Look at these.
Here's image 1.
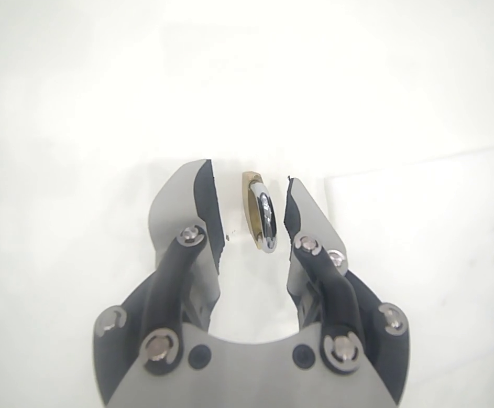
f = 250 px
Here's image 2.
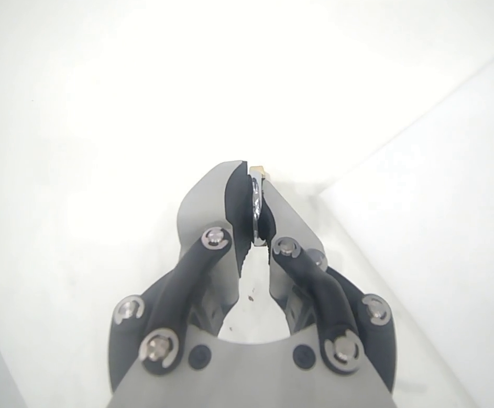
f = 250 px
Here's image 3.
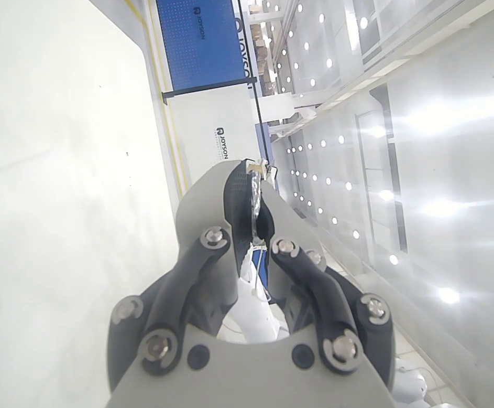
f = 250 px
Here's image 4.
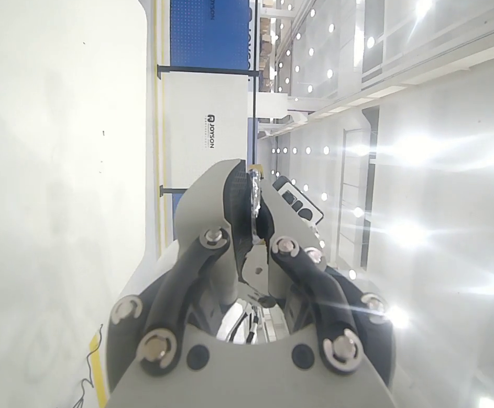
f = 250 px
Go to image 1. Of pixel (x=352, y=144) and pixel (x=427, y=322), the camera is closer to pixel (x=352, y=144).
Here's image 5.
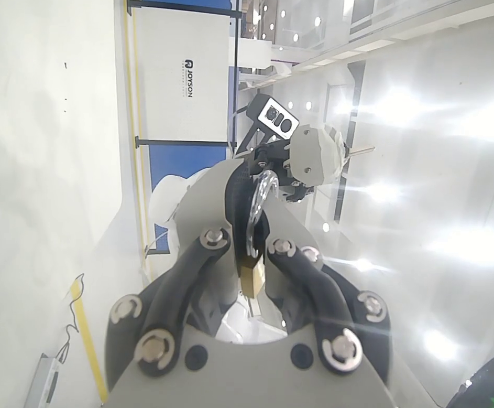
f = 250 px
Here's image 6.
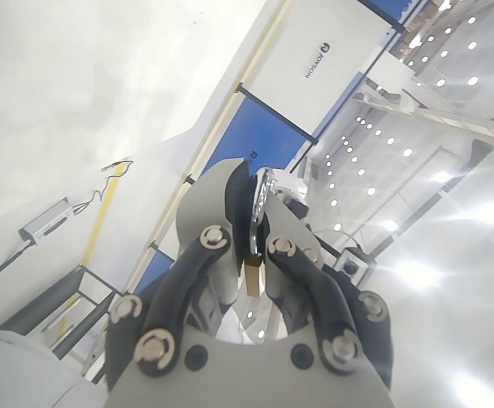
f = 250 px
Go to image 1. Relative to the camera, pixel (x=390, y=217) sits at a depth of 192 millimeters.
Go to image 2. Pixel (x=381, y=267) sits 161 millimeters from the camera.
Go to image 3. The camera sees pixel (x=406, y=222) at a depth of 4806 millimeters.
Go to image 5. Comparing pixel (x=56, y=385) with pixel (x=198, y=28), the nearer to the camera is pixel (x=56, y=385).
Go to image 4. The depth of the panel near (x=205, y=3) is 2678 millimeters.
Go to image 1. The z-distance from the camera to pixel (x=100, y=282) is 173 millimeters.
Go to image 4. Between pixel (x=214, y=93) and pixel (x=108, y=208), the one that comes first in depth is pixel (x=108, y=208).
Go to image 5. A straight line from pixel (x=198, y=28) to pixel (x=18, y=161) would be 2973 millimeters long.
